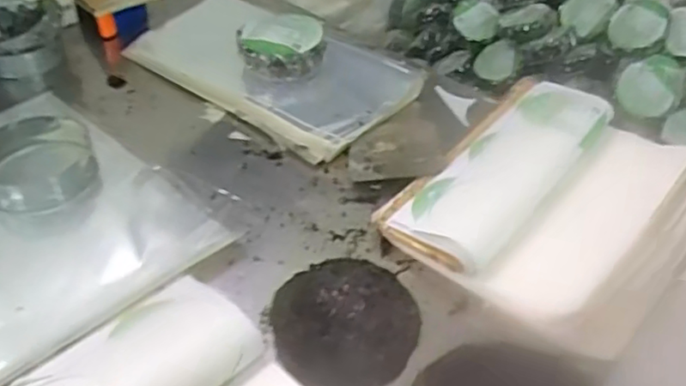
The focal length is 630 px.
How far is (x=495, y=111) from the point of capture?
1.159 metres

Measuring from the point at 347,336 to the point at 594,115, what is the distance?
607 mm

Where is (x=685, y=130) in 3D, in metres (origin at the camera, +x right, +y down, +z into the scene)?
(0.926, -0.168, 1.698)

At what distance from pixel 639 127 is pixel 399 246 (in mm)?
1028

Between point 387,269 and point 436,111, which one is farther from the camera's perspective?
point 436,111

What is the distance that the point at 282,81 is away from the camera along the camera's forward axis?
1166mm

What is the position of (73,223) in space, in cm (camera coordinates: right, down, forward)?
(-42.9, 4.9, 100.0)

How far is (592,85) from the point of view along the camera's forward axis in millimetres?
1825

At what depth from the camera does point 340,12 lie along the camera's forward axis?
1763 millimetres

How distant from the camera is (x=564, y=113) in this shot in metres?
1.109

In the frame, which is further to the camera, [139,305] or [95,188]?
[95,188]

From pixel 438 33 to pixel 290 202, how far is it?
55.56 inches

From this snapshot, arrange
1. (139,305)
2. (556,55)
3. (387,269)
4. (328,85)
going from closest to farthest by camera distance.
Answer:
1. (139,305)
2. (387,269)
3. (328,85)
4. (556,55)

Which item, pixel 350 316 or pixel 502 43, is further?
pixel 502 43

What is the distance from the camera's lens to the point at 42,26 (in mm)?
1270

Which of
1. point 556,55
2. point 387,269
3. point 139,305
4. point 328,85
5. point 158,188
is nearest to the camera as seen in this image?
point 139,305

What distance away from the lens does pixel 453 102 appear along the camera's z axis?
1.224 metres

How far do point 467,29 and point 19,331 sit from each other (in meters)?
1.632

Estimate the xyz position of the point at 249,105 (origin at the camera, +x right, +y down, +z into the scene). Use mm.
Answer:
(-171, -160, 1153)

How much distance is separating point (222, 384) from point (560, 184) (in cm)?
60.0

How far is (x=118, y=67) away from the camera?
1.366m

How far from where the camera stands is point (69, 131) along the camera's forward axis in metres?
1.041

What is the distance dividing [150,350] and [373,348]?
275 millimetres
